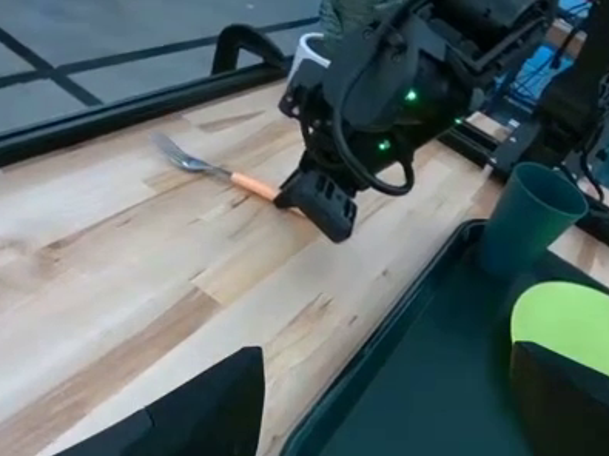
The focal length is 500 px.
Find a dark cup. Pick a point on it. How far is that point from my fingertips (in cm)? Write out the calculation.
Where the fingertips would meet: pixel (387, 366), depth ≈ 11.0 cm
Dark cup: pixel (540, 207), depth ≈ 46.9 cm
Ahead = object depth - fingertip depth = 46.9 - 11.0 = 35.9 cm
Right of the fingertips ≈ 17.7 cm
Down from the fingertips ≈ -8.7 cm
Total distance = √(ahead² + right² + down²) = √(35.9² + 17.7² + (-8.7)²) = 41.0 cm
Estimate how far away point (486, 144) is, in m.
0.748
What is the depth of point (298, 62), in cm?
65.3
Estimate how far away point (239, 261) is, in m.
0.440
